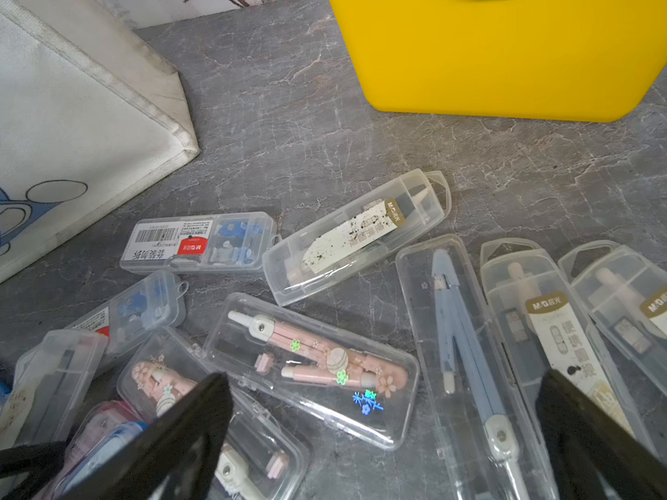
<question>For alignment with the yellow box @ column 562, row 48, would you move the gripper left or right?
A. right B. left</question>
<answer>A</answer>
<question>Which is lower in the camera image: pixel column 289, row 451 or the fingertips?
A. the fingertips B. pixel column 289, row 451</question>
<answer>B</answer>
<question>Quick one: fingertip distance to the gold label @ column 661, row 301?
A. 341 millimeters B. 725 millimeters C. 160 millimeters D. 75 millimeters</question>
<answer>C</answer>
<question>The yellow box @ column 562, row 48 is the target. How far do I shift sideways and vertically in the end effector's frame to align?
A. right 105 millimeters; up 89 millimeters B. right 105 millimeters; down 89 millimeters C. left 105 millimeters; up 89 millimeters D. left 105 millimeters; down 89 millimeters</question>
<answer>A</answer>
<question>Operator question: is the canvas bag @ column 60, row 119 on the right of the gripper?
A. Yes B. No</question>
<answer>B</answer>
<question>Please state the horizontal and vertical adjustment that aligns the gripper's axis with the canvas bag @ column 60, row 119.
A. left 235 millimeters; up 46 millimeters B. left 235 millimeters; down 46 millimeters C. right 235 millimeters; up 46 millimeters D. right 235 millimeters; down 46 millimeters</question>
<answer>A</answer>
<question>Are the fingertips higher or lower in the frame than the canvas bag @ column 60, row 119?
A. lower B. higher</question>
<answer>A</answer>
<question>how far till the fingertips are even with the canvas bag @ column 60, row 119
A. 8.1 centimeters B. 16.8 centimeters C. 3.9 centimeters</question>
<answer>B</answer>
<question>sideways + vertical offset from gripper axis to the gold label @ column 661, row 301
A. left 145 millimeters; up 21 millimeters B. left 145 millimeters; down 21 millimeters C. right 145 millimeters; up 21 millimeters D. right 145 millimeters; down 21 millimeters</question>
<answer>D</answer>
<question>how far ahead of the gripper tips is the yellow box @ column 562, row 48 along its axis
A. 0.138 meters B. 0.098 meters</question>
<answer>A</answer>
